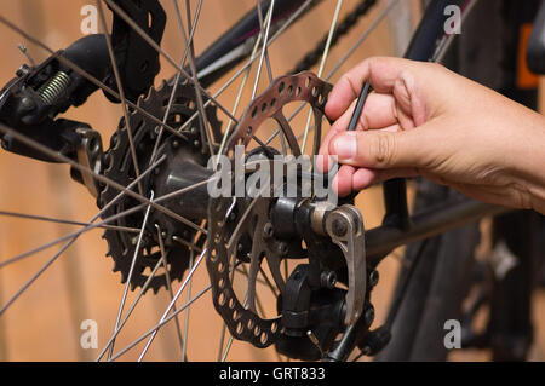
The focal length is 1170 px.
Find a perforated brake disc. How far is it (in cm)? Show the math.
Position in the image: (253, 213)
Edges: (231, 334), (285, 78)
Size in the image = sqrt((285 - 231)^2 + (334 - 78)^2) = 262 px
Physical size ≈ 15.5 cm
Distance = focal length * physical size / size in the image = 1170 * 15.5 / 262 = 69.2 cm
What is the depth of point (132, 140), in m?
0.711
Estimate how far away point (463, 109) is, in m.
0.719
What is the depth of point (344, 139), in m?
0.719
